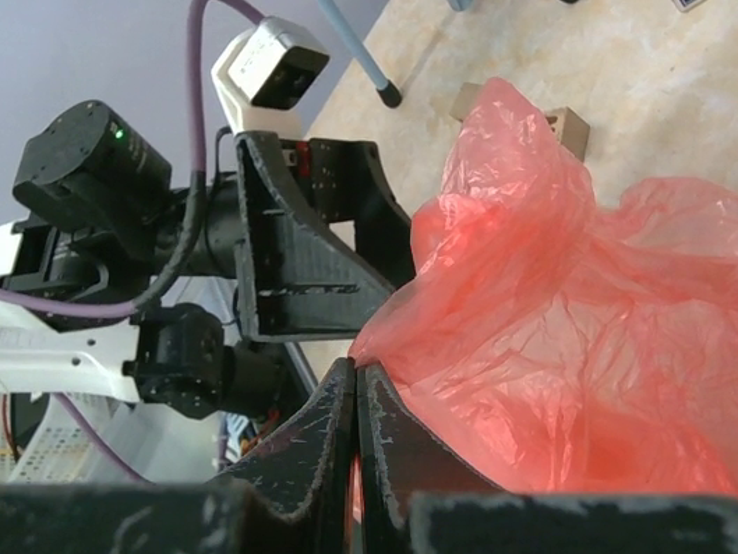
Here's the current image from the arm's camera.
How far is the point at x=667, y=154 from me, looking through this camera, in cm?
approx. 37.6 centimeters
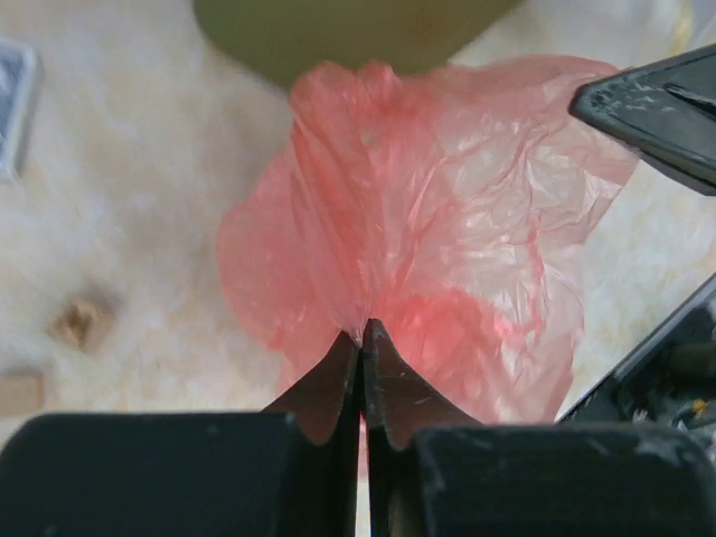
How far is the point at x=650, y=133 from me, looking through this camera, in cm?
approx. 19.3 centimeters
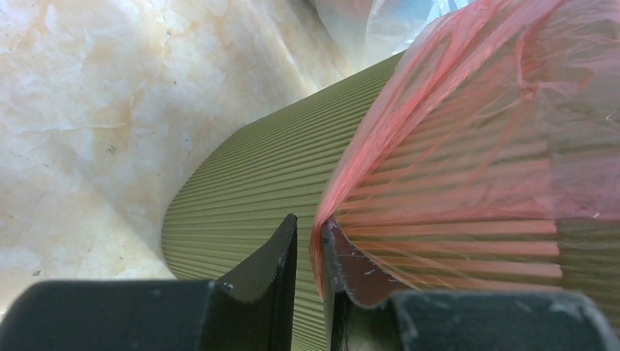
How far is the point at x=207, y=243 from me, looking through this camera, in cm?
approx. 23.6 centimeters
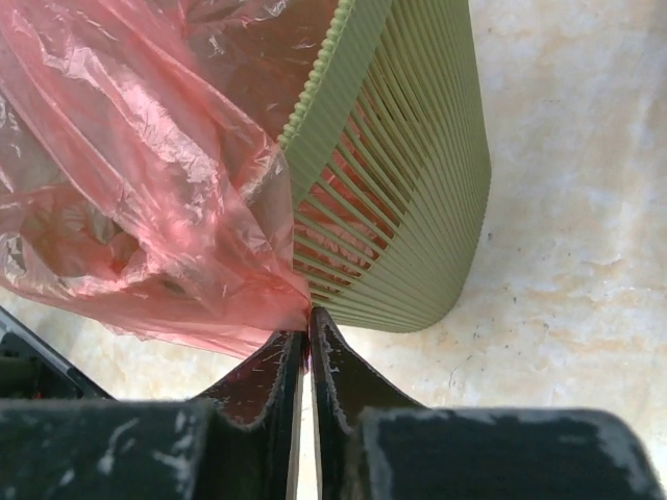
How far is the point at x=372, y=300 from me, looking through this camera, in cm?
approx. 23.8 centimeters
